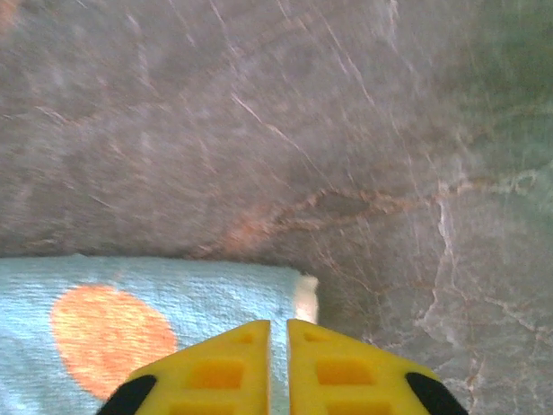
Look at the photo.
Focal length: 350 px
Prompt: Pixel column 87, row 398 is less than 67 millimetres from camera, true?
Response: No.

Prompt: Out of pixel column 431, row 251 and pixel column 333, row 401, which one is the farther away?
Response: pixel column 431, row 251

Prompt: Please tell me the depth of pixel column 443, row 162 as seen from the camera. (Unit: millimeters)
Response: 103

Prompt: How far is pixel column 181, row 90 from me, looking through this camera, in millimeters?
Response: 113

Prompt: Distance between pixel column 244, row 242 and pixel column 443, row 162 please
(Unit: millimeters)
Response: 66

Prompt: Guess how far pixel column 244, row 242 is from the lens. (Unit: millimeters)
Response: 114

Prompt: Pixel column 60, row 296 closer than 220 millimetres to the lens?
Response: Yes.

